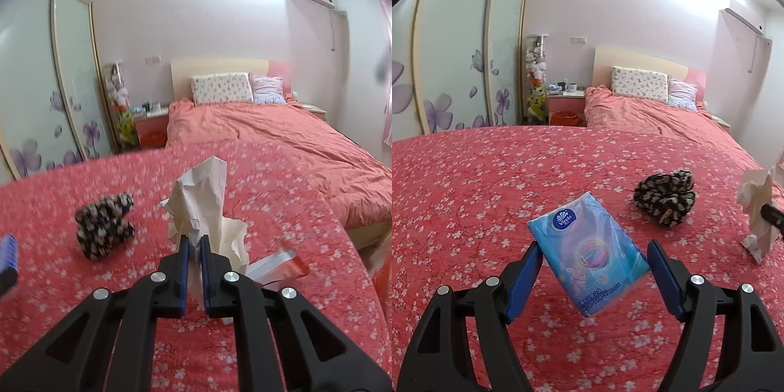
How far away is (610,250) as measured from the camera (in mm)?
105

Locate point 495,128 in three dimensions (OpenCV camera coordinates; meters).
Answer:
(-0.223, -0.160, 0.387)

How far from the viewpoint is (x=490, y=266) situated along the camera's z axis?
15.5 cm

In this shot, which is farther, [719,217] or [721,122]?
[721,122]

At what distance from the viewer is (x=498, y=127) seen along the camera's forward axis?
15.44 inches

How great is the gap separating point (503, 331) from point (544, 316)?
99 millimetres

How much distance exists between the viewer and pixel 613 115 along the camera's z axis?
1266 millimetres

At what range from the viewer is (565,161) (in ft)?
0.967

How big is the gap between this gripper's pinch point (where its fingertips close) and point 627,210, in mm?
106

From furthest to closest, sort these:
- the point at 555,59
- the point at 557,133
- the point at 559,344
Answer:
the point at 555,59, the point at 557,133, the point at 559,344

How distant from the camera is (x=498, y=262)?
15.9cm

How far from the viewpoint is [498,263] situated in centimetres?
15.9

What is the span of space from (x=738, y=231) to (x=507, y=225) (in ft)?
1.031

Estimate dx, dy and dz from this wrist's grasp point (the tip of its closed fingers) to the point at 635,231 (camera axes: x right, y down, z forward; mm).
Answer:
(48, 5, 71)

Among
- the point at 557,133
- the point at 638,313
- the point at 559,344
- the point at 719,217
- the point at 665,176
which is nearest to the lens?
the point at 559,344

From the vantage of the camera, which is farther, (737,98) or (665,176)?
(737,98)

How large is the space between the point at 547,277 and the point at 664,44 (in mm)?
2592

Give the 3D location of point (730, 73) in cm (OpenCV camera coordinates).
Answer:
(207.3, -181.8, 166.3)

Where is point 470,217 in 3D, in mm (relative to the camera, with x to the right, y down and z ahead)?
(-144, 27, 194)

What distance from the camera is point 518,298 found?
7.0 centimetres

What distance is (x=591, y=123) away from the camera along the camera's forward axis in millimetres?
1283

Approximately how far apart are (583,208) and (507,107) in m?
2.038

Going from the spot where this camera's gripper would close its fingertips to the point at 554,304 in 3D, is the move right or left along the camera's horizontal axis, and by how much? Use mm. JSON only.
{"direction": "left", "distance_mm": 35}

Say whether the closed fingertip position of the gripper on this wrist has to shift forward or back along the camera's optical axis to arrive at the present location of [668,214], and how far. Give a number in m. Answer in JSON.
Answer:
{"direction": "forward", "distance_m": 0.061}

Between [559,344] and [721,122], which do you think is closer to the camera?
[559,344]

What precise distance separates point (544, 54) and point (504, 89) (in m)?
0.635

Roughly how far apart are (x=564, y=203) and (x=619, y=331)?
0.511 feet
